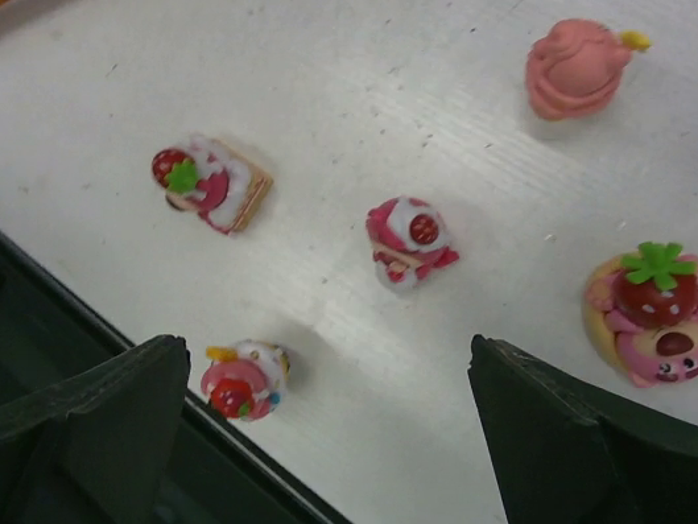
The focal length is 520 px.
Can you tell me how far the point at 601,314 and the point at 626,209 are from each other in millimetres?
56

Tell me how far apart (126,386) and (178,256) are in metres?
0.225

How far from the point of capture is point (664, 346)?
0.224 meters

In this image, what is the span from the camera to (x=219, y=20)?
30.7 cm

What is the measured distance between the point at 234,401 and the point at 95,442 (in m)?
0.141

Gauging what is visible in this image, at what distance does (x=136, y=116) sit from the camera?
0.323 m

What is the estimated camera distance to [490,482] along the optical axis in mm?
279

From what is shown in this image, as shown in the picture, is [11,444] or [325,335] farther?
[325,335]

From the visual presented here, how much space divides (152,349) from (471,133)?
0.207 meters

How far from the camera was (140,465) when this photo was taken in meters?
0.112

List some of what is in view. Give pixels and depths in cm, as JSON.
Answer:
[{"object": "toys", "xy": [409, 242], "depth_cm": 22.6}]

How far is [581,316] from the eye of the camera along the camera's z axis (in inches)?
10.45

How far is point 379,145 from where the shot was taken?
287mm

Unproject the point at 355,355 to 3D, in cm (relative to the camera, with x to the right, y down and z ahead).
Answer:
(0.4, 5.3, 29.4)

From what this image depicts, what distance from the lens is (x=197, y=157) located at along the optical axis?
0.835 feet

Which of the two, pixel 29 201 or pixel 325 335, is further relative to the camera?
pixel 29 201

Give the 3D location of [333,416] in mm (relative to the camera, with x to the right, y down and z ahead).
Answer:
(-9, 89, 299)
